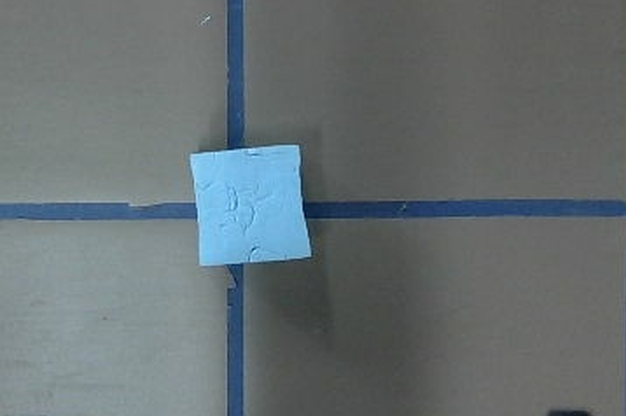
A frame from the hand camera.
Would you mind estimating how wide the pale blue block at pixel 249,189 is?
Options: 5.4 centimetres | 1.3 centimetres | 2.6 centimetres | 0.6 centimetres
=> 5.4 centimetres
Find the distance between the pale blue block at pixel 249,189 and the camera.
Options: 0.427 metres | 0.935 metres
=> 0.427 metres
